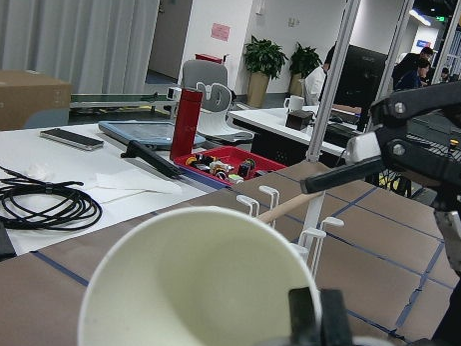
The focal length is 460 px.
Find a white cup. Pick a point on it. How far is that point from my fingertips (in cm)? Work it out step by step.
Where the fingertips would meet: at (322, 317), depth ≈ 16.0 cm
White cup: at (195, 284), depth ≈ 21.0 cm
Forward = object depth - fingertip depth = 21.0 - 16.0 = 5.0 cm
Right of the fingertips ≈ -5.4 cm
Down from the fingertips ≈ 0.3 cm
Distance = √(forward² + right² + down²) = √(5.0² + (-5.4)² + 0.3²) = 7.4 cm
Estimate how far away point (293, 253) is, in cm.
18.2
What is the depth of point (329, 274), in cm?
80.7
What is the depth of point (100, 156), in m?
1.29
